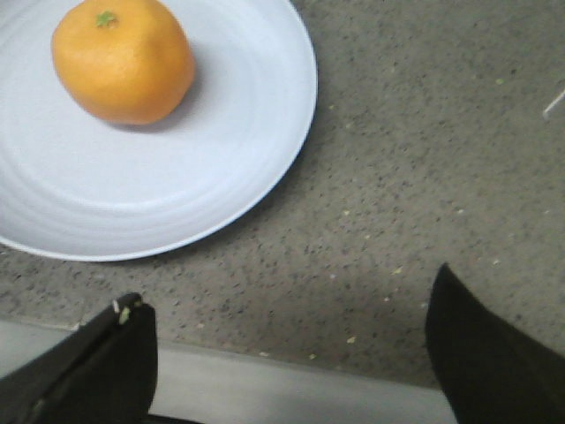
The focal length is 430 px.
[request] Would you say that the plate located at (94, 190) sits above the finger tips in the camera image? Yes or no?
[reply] Yes
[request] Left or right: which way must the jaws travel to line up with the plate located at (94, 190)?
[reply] Left
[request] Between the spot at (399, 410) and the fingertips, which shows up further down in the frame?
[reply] The spot at (399, 410)
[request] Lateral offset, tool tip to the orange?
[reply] 8.1 centimeters left
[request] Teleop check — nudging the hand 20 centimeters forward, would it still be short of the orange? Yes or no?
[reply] No
